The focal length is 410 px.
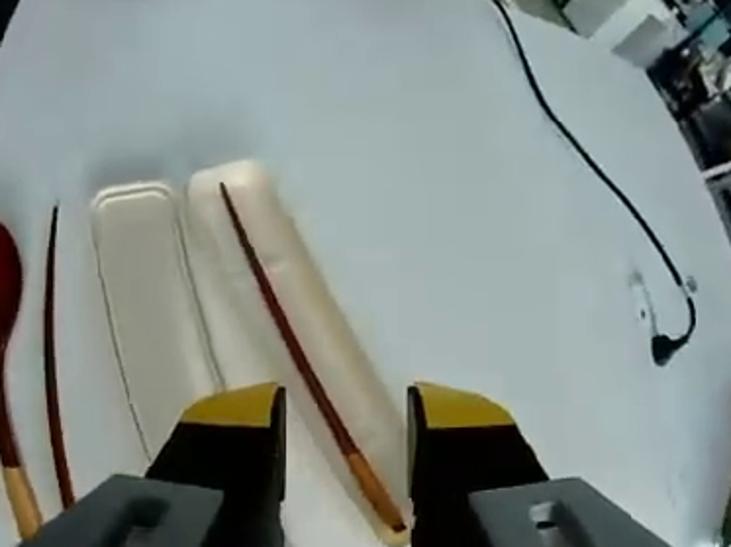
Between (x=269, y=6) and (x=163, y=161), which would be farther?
(x=269, y=6)

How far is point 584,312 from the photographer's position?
1.143 ft

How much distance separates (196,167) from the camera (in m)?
0.238

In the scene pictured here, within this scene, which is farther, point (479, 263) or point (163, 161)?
point (479, 263)

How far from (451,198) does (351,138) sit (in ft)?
0.300

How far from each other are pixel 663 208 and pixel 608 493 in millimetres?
438

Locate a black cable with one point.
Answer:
(592, 167)

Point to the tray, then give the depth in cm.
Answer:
(320, 320), 23.8 cm

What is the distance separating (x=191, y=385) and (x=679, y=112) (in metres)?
4.465

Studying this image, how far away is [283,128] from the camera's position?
274 millimetres

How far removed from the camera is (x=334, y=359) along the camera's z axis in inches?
9.20

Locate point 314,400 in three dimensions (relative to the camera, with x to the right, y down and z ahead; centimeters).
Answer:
(-2.7, 7.2, 22.4)

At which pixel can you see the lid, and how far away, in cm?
(146, 304), 20.1 cm

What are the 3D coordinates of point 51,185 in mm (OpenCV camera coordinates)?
(-186, -45, 192)

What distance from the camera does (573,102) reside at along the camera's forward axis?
48.8 centimetres

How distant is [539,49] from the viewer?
1.666 feet

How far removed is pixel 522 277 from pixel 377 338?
144 mm

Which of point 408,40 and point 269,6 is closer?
point 269,6

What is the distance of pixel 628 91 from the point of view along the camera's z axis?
25.44 inches

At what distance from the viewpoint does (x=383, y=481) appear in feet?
0.715
